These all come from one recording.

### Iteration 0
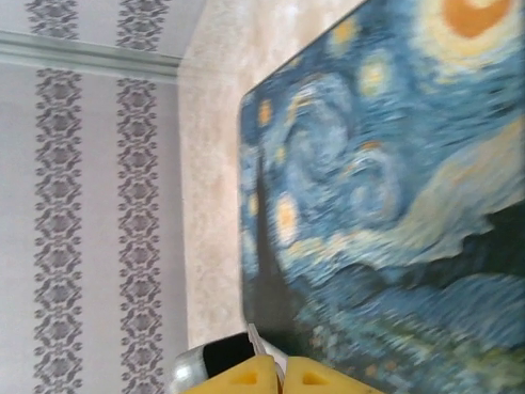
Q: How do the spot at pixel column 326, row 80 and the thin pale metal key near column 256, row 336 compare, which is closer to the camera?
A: the spot at pixel column 326, row 80
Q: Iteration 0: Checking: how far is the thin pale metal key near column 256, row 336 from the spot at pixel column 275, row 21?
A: approximately 11.3 inches

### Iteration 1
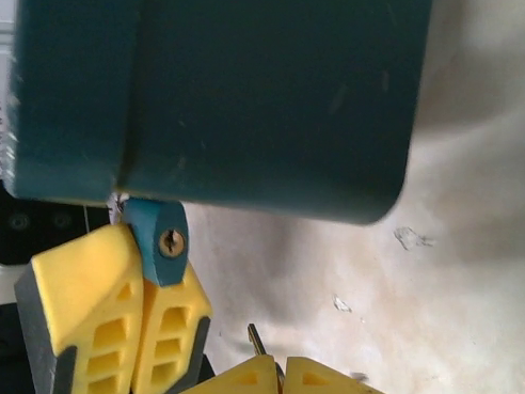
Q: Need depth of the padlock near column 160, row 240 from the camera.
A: approximately 4.8 inches
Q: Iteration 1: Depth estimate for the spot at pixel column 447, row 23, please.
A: approximately 4.3 inches

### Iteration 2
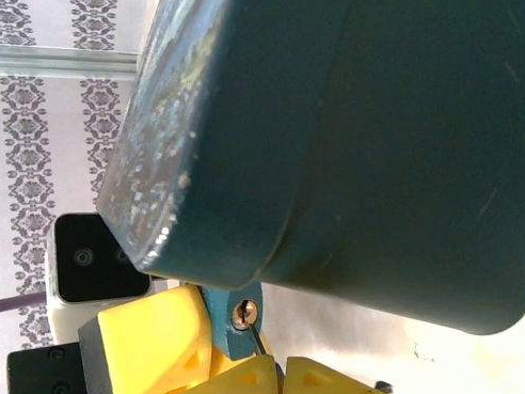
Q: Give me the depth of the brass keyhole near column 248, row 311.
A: approximately 4.5 inches
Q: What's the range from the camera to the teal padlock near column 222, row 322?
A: approximately 4.4 inches
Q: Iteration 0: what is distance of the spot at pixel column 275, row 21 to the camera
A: approximately 15.0 inches
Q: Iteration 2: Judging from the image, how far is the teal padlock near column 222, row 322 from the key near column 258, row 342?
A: approximately 0.5 inches
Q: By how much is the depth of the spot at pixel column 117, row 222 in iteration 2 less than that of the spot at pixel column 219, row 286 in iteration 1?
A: 9.3 inches
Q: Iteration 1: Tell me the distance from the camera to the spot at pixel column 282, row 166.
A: approximately 3.0 inches
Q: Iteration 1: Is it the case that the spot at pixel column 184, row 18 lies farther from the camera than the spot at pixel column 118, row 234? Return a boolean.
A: false
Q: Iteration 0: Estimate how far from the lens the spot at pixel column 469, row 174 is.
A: approximately 3.7 inches
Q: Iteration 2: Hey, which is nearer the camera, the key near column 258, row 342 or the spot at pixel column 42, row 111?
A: the key near column 258, row 342
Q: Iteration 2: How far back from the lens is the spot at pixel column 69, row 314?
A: approximately 7.3 inches
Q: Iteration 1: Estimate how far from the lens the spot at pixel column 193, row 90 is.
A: approximately 2.8 inches
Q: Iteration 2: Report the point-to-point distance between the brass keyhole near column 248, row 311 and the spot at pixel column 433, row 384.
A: approximately 3.9 inches
